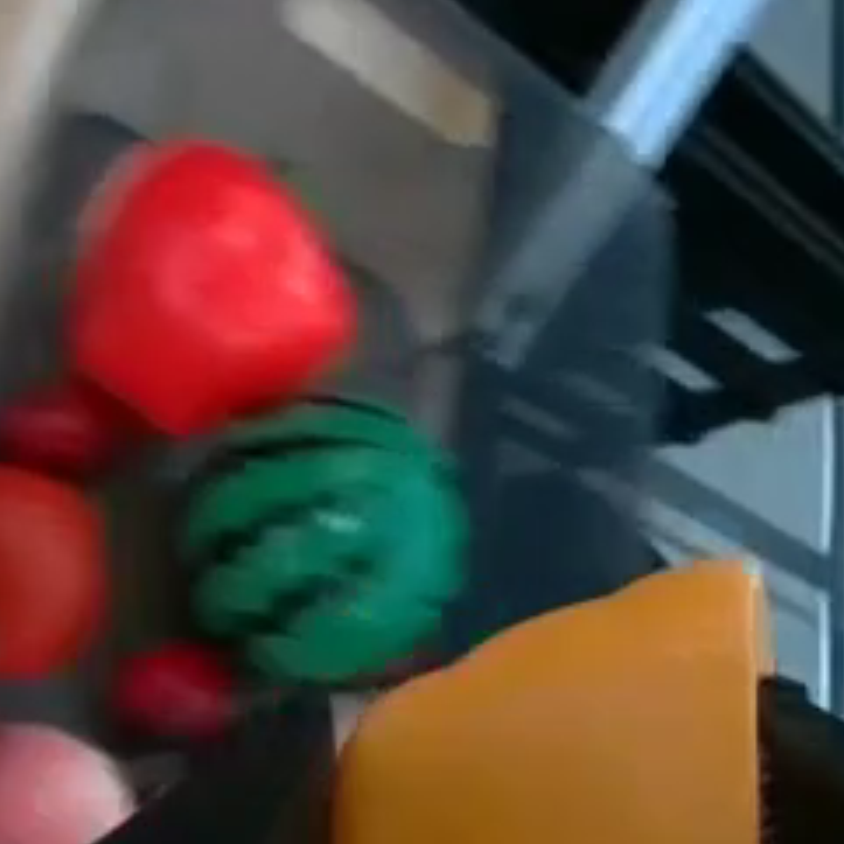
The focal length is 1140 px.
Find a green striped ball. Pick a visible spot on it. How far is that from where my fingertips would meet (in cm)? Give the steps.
Where the fingertips would meet: at (530, 742), depth ≈ 11.0 cm
Green striped ball: at (313, 541), depth ≈ 22.5 cm
Ahead = object depth - fingertip depth = 22.5 - 11.0 = 11.5 cm
Right of the fingertips ≈ -3.2 cm
Down from the fingertips ≈ -2.0 cm
Distance = √(ahead² + right² + down²) = √(11.5² + (-3.2)² + (-2.0)²) = 12.1 cm
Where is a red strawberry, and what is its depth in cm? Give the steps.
Location: (201, 274)
Edges: (89, 210), (317, 379)
Size in pixels = √((317 - 89)² + (379 - 210)²) = 284 px
True size ≈ 5.6 cm
Distance = focal length × true size / size in pixels = 1140 × 5.6 / 284 = 22.5 cm
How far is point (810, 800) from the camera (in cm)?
8.7
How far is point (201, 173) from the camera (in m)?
0.220
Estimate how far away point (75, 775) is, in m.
0.201
